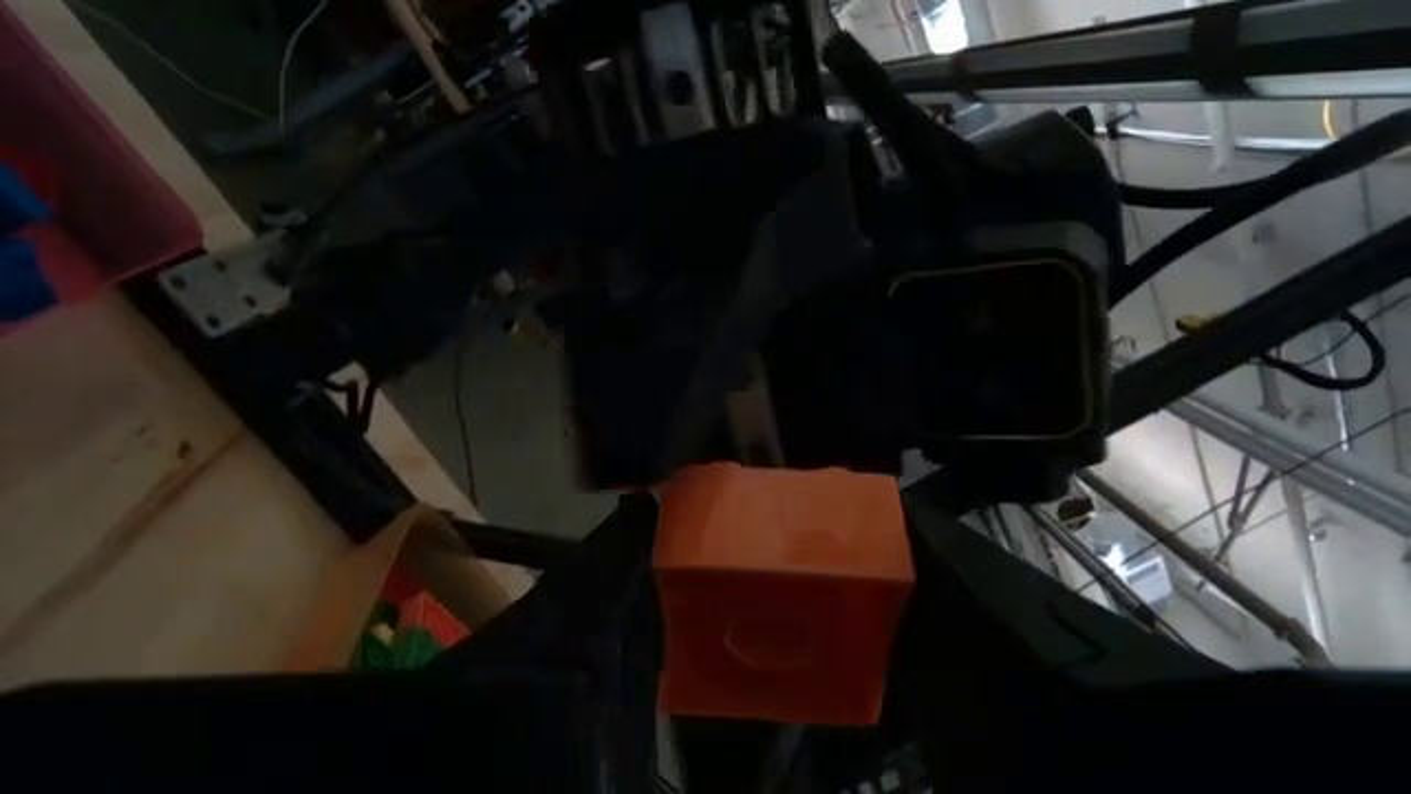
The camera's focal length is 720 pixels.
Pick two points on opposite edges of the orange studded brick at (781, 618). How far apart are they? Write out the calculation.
Actual span ≈ 3.5 cm
Opposite edges: (775, 722), (790, 469)
Apparent span = √((790 − 775)² + (722 − 469)²) = 253 px
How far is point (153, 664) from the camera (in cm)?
34.1
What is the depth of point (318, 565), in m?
0.481
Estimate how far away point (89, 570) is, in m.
0.337
